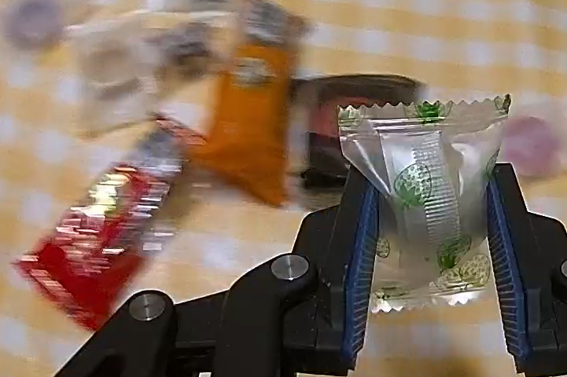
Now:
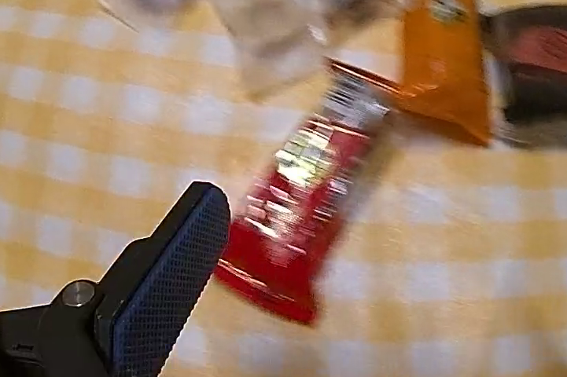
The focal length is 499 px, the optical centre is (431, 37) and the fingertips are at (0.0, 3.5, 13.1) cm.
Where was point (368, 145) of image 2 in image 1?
[165, 192]
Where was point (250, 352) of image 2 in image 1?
[61, 354]
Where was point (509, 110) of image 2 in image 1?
[305, 175]
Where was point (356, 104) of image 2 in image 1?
[159, 153]
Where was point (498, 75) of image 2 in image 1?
[298, 141]
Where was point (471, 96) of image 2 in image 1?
[263, 158]
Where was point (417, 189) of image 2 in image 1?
[212, 237]
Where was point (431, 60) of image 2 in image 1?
[224, 121]
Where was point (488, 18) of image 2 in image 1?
[301, 84]
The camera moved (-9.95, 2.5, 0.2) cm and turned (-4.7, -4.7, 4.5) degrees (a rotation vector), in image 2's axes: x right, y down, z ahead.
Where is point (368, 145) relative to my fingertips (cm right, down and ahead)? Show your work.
Same point in image 1: (165, 192)
Lens distortion: too large to triangulate
Depth by eye ~ 28.1 cm
Right of the camera = (x - centre x) * depth / focal length = (368 - 431) * 28.1 / 499 = -3.5 cm
Down from the camera = (y - centre y) * depth / focal length = (145 - 37) * 28.1 / 499 = 6.1 cm
Offset = (right, down, depth) - fingertips = (-3.5, 6.1, 28.1) - (0.0, 3.5, 13.1) = (-3.5, 2.6, 15.0) cm
Would the fingertips close on that exact spot? no
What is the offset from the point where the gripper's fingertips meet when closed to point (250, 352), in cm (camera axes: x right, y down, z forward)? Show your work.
Same point in image 1: (61, 354)
Lens distortion: too large to triangulate
Depth by eye ~ 24.4 cm
Right of the camera ~ -11.0 cm
Down from the camera ~ 19.2 cm
Offset = (right, down, depth) - fingertips = (-11.0, 19.2, 24.4) - (0.0, 3.5, 13.1) = (-11.0, 15.7, 11.3) cm
Would the fingertips close on that exact spot? no
